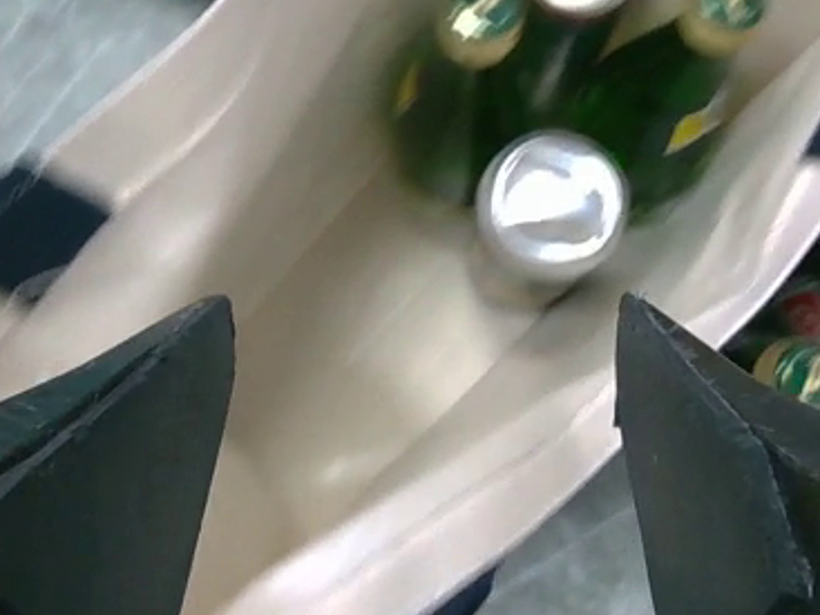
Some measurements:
Question: Dragging the green cap at (803, 370) to the right in the image: toward the centre or away from the centre?
Answer: away from the centre

Question: If someone wants the gripper to touch the silver-topped can at (550, 204), which way, right or left, should they move it in the camera's view?
Answer: right

Question: Reading this photo right to left, which comes first, the silver-topped can at (550, 204) or the green cap at (803, 370)?
Answer: the green cap

